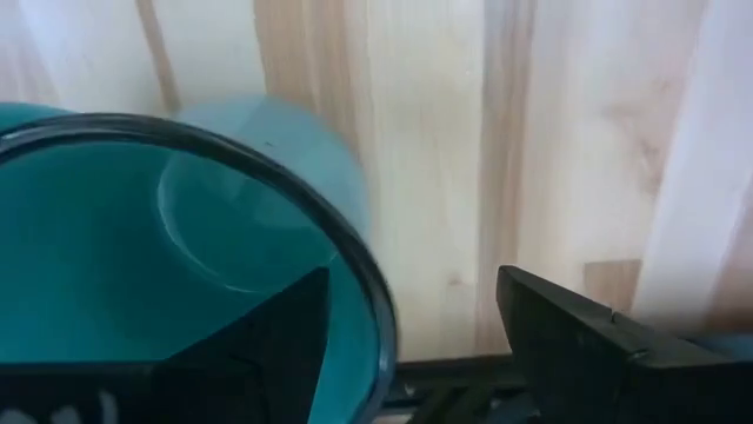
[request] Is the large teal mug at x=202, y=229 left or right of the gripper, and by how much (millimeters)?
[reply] Left 88 millimeters.
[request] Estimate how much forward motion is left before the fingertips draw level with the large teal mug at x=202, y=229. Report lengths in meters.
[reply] 0.059 meters.
